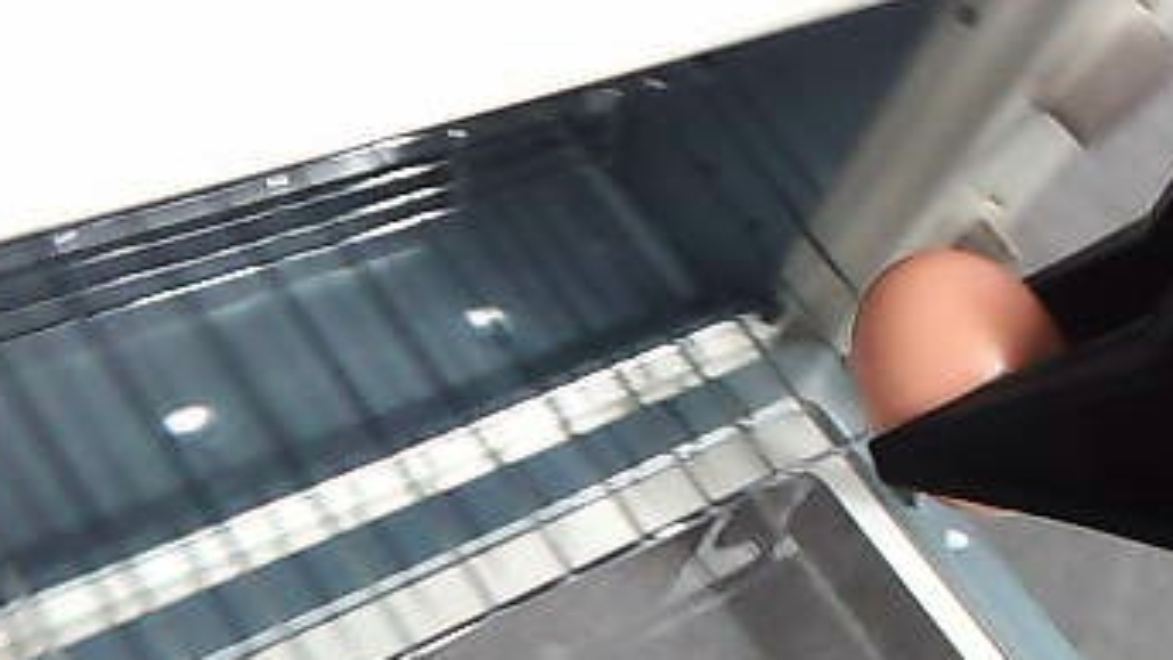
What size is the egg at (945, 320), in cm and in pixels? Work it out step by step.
True size ≈ 4.2 cm
Edges: (848, 366), (1024, 284)
Apparent size = √((1024 − 848)² + (366 − 284)²) = 194 px
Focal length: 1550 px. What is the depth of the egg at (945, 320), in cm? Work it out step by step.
Depth = focal length × true size ÷ apparent size = 1550 × 4.2 ÷ 194 = 33.6 cm
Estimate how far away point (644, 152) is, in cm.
51.7
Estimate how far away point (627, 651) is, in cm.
45.6
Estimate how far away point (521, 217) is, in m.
0.514
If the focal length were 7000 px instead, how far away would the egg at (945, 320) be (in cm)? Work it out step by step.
Depth = focal length × true size ÷ apparent size = 7000 × 4.2 ÷ 194 = 151.5 cm
